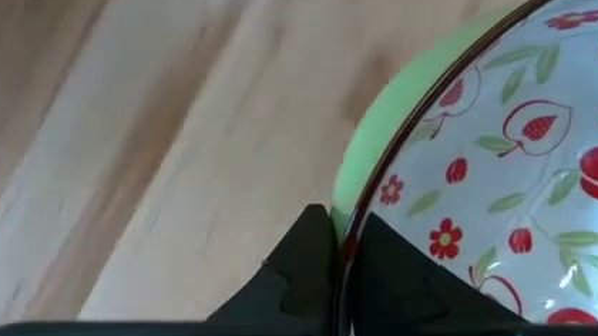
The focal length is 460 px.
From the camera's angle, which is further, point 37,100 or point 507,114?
point 37,100

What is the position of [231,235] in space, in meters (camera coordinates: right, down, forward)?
(-0.028, 0.028, 0.194)

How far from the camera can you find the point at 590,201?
0.135 metres

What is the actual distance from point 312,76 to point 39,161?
0.355 feet

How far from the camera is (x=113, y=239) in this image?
178mm

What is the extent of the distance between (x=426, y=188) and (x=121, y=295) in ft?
0.425

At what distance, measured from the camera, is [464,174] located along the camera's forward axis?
0.121 metres

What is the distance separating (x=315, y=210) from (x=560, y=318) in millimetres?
86

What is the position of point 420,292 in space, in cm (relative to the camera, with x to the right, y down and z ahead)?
(1.7, 1.8, 6.6)

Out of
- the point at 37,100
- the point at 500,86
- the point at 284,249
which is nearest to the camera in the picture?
the point at 284,249

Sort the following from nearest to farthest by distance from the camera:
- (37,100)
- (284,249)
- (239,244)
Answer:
(284,249) < (37,100) < (239,244)

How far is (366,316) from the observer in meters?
0.081

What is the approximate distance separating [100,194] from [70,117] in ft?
0.099

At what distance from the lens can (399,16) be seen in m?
0.200

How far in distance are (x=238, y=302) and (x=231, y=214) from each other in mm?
131

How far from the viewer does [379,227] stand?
0.092 meters

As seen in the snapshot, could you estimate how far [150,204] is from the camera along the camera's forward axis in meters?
0.180

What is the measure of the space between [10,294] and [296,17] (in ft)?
0.492

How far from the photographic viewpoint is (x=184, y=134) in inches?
7.03

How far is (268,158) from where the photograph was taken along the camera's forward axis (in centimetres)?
19.3

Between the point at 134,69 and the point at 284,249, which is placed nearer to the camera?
the point at 284,249

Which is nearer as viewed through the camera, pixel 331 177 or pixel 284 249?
pixel 284 249

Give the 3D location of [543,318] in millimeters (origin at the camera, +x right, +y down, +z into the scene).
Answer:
(71, 43, 134)
